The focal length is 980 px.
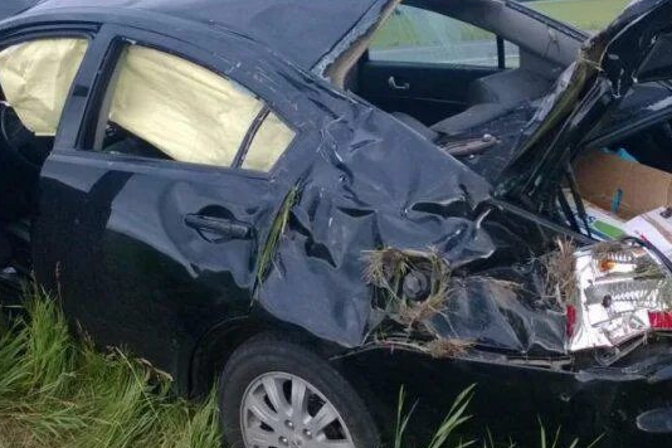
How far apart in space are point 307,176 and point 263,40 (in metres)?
0.55

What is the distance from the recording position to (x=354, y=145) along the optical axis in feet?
8.91

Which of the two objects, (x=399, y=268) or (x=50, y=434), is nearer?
(x=399, y=268)

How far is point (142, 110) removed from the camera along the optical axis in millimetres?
3232

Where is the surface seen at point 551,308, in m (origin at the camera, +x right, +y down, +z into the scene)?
(0.52, 0.21, 2.39)

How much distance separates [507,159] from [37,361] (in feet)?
6.37

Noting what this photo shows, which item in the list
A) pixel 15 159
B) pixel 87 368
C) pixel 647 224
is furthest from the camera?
pixel 15 159

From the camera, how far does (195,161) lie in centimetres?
304

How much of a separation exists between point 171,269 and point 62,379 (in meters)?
0.90

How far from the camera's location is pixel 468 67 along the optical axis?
168 inches

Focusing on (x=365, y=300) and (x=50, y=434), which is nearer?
(x=365, y=300)

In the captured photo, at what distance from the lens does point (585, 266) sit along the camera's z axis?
2400 mm

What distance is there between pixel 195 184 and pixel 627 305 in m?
1.28

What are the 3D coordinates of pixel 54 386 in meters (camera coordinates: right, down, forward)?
(-1.01, 0.59, 3.48)

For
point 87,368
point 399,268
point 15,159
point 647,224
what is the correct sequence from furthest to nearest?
point 15,159 > point 87,368 > point 647,224 > point 399,268

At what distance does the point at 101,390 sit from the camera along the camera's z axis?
3.45 m

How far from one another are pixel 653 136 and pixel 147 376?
1.95m

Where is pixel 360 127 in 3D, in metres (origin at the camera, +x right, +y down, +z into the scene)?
(0.07, -0.27, 2.75)

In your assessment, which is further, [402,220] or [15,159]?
[15,159]

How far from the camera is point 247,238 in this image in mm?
2746

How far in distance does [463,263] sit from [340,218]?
1.19 ft

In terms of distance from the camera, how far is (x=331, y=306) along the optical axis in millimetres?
2548

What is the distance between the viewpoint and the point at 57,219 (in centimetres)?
323
